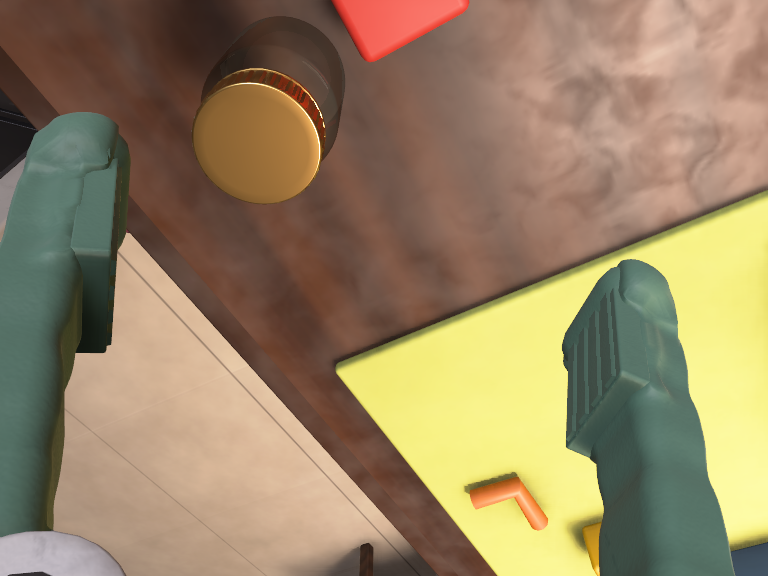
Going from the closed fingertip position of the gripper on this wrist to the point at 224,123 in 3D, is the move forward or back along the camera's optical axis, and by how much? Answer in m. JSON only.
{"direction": "forward", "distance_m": 0.098}

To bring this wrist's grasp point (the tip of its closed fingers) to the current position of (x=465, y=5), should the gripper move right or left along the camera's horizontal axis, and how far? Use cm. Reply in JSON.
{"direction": "right", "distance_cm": 3.7}

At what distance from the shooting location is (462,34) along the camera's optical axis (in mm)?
300

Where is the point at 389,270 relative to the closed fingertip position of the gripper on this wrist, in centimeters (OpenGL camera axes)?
(0.7, 0.2, -24.6)

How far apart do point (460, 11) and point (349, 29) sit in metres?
0.048

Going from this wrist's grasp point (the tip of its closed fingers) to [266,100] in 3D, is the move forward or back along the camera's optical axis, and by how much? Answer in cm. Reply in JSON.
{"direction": "forward", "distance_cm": 9.3}

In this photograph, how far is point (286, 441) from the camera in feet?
5.365

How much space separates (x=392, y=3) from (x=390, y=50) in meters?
0.019

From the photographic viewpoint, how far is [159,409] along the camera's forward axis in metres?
1.564

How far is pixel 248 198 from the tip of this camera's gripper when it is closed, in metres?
0.131

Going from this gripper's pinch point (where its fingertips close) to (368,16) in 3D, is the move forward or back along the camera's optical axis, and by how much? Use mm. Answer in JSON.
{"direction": "forward", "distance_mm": 122}

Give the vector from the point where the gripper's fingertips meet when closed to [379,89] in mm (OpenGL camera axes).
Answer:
(1, 93, -180)

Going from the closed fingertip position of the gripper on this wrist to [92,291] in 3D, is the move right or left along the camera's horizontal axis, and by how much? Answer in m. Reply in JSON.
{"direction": "left", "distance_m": 0.042}

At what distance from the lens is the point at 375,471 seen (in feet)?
1.633

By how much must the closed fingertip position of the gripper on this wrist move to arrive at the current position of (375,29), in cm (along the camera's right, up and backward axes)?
(-0.1, 10.1, -12.5)

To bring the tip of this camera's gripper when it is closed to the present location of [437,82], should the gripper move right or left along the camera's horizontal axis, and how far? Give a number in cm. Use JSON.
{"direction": "right", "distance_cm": 3.0}

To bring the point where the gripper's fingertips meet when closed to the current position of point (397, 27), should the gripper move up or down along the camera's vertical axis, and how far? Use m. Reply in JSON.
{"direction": "up", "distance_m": 0.101}

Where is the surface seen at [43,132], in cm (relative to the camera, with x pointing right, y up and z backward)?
(-6.1, 2.8, -10.9)

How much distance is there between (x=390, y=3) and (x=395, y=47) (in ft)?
0.059

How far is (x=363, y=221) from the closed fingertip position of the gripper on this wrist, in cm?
22.8
